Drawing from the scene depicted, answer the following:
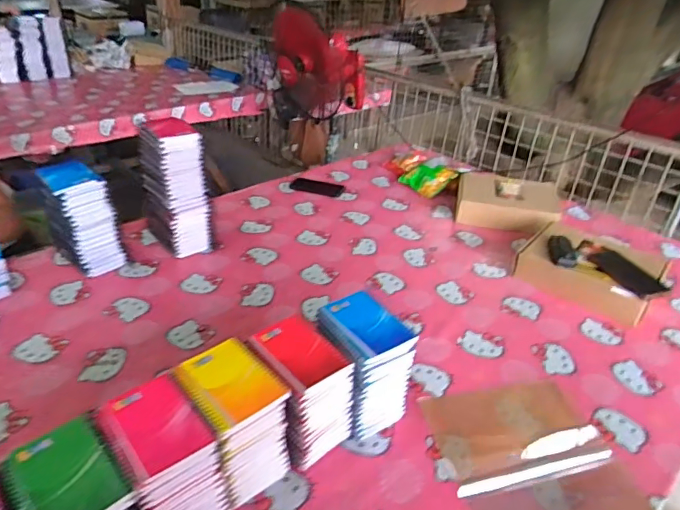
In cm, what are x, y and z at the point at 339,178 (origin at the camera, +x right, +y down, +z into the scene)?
(-0.1, -25.4, 162.0)

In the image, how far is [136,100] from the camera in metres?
2.425

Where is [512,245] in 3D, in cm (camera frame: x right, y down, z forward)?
(45.6, -2.4, 129.0)

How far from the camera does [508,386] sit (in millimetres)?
842

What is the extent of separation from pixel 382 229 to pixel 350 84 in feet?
3.547

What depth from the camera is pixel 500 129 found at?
172.3 cm

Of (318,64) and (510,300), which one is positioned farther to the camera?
(318,64)

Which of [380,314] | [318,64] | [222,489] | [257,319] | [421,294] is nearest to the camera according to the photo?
[222,489]

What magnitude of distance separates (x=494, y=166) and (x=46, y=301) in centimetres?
144.8

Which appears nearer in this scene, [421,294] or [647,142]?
[421,294]

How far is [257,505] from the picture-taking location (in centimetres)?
64.9

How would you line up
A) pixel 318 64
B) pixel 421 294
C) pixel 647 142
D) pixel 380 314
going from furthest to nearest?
pixel 318 64 → pixel 647 142 → pixel 421 294 → pixel 380 314

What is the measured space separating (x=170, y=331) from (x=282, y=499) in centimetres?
41.8

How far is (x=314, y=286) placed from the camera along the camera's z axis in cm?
108.8

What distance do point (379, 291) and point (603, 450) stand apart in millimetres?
518

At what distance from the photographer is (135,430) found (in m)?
0.556

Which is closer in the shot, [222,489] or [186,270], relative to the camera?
[222,489]

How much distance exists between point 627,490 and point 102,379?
0.824 meters

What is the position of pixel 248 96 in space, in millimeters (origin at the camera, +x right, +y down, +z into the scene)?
(-475, -823, 2536)

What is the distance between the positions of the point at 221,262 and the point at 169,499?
679 millimetres

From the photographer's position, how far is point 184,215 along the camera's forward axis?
1121 mm

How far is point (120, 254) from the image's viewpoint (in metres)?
1.113

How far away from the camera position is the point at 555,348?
0.952 metres
